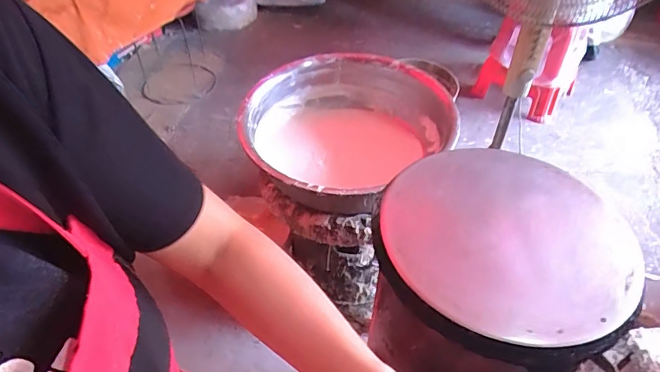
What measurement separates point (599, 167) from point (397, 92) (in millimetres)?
1588

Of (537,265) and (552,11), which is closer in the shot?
(537,265)

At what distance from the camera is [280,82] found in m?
1.20

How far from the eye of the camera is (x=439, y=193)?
0.76 m

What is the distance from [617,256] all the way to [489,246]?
181 millimetres

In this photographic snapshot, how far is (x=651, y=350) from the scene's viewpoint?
3.359 ft

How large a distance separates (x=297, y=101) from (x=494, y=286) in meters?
0.83

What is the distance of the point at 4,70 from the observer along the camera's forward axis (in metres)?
0.20

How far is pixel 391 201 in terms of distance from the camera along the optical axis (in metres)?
0.75

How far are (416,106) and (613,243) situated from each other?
2.266 feet

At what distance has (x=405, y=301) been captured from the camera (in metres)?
0.64

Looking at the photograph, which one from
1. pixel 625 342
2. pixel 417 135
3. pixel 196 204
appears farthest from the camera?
pixel 417 135

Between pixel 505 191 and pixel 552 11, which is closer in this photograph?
pixel 505 191

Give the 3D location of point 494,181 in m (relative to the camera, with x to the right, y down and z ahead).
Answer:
(0.286, -0.009, 0.796)

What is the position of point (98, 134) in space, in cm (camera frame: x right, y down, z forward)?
(-13.1, -2.9, 26.2)

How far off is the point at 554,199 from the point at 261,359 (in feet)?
3.37

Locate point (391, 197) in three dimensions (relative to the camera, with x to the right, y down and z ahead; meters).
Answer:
(0.100, 0.019, 0.750)

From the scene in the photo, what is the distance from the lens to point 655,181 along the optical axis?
7.387 ft

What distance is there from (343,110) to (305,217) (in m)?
0.46

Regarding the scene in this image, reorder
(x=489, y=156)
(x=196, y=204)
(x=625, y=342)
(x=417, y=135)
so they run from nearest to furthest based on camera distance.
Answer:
(x=196, y=204) → (x=489, y=156) → (x=625, y=342) → (x=417, y=135)

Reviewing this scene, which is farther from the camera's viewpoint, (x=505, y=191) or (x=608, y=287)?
(x=505, y=191)

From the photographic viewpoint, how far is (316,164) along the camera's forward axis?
1.22 metres

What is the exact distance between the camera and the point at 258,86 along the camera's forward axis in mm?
1162
